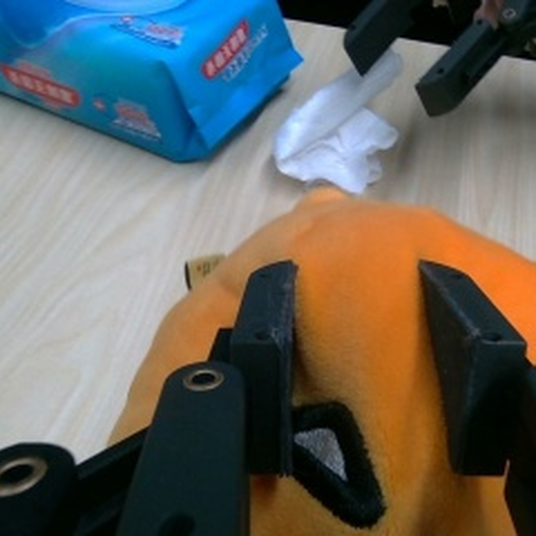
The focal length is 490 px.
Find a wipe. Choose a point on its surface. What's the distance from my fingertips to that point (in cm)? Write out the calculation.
Where the fingertips would meet: at (353, 300), depth ≈ 11.4 cm
Wipe: at (338, 128), depth ≈ 27.0 cm
Forward = object depth - fingertip depth = 27.0 - 11.4 = 15.6 cm
Right of the fingertips ≈ 0.5 cm
Down from the fingertips ≈ -8.6 cm
Distance = sqrt(forward^2 + right^2 + down^2) = sqrt(15.6^2 + 0.5^2 + (-8.6)^2) = 17.8 cm
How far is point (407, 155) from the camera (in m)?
0.302
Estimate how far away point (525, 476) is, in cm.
7.4
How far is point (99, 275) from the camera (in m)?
0.231
